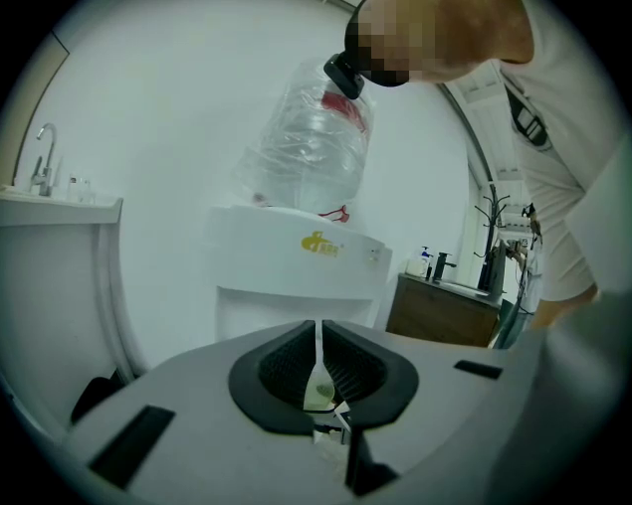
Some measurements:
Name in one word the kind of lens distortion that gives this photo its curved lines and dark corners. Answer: Fisheye
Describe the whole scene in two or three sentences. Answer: A fisheye view shows a white room with a white appliance against the wall, topped by a large water bottle wrapped in clear plastic. A person in a white top with a pixelated face leans in at the upper right, and black gripper jaws sit at the bottom centre. There is a counter with a faucet on the left, and a wooden cabinet with bottles and a dark tap on the right.
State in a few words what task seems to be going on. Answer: Possibly handling a water dispenser
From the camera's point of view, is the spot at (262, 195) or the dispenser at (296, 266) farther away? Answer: The spot at (262, 195).
